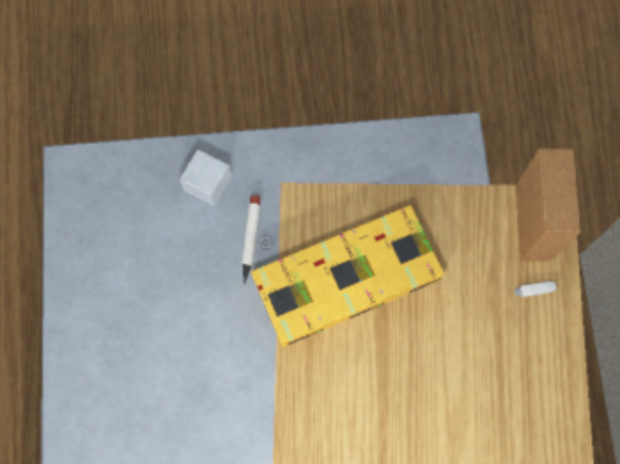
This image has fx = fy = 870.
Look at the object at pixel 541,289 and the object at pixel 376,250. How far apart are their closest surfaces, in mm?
79 millimetres
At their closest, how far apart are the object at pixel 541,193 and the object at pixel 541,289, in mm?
24 millimetres
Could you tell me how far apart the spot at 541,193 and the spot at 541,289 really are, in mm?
125 millimetres
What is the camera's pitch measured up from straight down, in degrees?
17°
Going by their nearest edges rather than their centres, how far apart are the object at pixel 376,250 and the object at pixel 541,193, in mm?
90 millimetres
